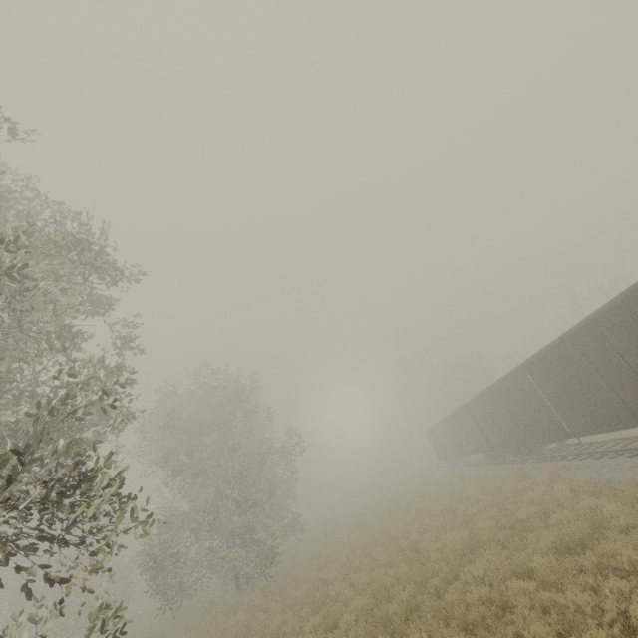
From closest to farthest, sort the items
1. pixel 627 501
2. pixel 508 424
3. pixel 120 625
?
pixel 627 501 < pixel 508 424 < pixel 120 625

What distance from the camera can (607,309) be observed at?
33.3 feet

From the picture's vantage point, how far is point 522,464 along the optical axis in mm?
20531

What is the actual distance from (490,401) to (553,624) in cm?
1559

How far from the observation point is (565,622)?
18.4 feet

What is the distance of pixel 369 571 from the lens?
14.0 m

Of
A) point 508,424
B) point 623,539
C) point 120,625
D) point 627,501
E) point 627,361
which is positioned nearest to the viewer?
point 623,539

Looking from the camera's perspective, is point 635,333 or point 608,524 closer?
point 608,524

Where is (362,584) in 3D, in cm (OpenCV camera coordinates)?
(168, 1029, 1235)

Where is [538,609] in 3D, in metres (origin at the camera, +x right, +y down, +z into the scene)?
(4.52, 5.98, 6.56)

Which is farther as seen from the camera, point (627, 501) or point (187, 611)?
point (187, 611)

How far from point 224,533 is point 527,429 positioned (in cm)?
2200

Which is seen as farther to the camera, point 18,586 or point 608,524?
point 18,586

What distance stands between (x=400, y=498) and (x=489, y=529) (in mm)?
20898

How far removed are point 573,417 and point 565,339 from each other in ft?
12.7

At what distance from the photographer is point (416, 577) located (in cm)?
1031

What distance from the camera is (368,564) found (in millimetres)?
14141

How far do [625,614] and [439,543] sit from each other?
7.55 m

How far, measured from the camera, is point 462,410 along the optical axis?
2572 centimetres

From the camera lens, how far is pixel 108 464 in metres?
4.30

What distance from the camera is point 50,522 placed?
190 inches

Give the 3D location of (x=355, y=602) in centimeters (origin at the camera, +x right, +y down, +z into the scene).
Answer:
(116, 907, 1020)

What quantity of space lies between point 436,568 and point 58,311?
13.4 metres
